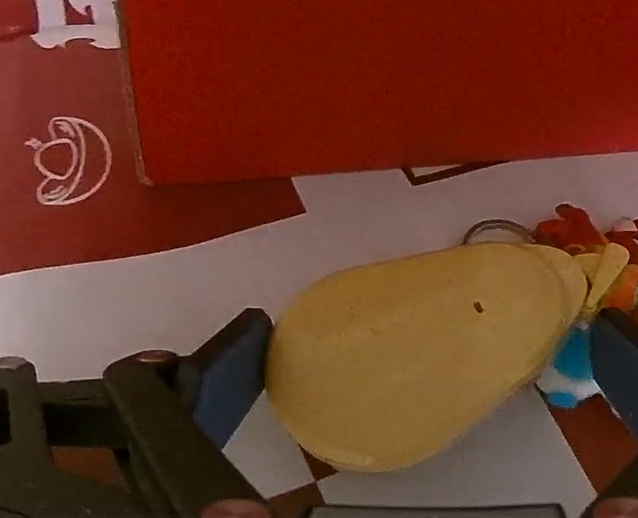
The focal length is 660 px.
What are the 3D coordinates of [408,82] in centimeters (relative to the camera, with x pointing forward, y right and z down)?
(16.9, 2.3, -4.6)

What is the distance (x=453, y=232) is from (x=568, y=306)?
6.8cm

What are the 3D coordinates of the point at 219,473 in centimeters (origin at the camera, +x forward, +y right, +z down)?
(7.4, -1.2, 2.5)

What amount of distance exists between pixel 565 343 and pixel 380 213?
0.07m

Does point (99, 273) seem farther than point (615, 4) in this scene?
Yes

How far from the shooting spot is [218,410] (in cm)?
11.6

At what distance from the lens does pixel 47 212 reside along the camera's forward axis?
0.18 m

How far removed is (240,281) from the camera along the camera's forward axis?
0.608 feet

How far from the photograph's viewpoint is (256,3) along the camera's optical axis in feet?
0.44

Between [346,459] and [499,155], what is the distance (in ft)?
0.41

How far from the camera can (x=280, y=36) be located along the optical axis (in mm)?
145

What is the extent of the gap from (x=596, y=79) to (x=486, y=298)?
84mm

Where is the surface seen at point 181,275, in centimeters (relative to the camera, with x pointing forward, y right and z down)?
(18.3, -3.8, 0.5)

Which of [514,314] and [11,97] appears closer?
[514,314]

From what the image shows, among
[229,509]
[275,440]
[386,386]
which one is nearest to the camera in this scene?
[229,509]

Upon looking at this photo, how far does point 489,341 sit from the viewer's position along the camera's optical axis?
13.8 cm

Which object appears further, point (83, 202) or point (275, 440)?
point (83, 202)

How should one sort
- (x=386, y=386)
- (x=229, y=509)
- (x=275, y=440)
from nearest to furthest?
(x=229, y=509)
(x=386, y=386)
(x=275, y=440)

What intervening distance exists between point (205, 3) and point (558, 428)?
141 millimetres

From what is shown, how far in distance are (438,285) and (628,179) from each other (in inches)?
4.73

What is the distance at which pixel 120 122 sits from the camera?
0.21 m

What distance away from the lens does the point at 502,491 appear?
16.2 centimetres

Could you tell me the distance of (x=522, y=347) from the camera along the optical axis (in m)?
0.14
